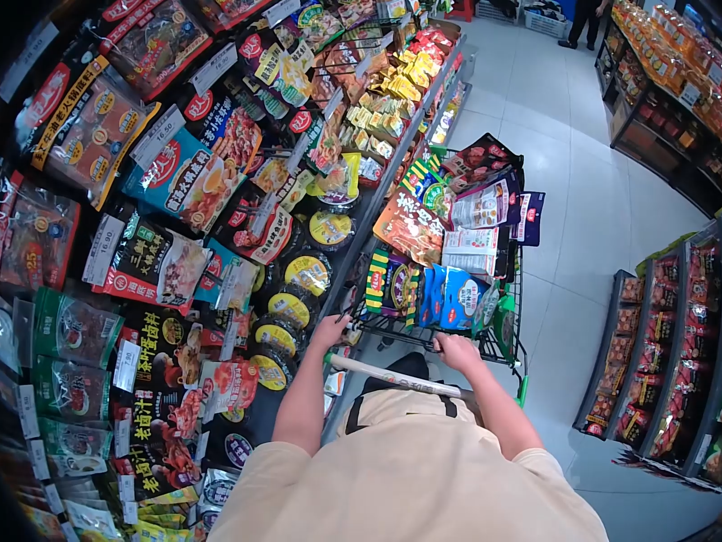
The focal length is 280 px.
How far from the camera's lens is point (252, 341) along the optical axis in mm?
956

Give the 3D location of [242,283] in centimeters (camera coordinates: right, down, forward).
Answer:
(-37.2, 3.8, 81.3)

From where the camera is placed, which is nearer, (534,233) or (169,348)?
(169,348)

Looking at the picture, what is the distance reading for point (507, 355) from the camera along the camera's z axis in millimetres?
633

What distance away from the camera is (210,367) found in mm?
675

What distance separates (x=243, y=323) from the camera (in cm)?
84.9

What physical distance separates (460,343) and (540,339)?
1.119 m

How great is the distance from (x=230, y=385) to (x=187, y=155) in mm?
655

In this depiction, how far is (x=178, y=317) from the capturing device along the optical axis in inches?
22.03

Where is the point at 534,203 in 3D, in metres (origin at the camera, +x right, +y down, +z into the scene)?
(0.524, -0.210, 0.705)

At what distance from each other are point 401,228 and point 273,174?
1.476 ft

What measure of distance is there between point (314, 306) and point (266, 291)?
0.199 metres

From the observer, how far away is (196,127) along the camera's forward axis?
0.443m

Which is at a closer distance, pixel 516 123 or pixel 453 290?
pixel 453 290

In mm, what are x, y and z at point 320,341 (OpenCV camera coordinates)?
(-97, 166, 637)

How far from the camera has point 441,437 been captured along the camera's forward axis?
1.168ft

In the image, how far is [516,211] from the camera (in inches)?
28.99

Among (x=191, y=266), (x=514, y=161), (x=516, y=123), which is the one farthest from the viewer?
(x=516, y=123)

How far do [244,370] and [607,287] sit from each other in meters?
2.189

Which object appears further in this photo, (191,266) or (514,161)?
(514,161)

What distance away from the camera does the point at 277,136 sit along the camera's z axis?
0.793 metres

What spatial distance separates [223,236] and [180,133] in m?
0.343

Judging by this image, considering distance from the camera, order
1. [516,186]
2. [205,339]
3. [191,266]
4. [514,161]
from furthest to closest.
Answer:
[514,161], [516,186], [205,339], [191,266]
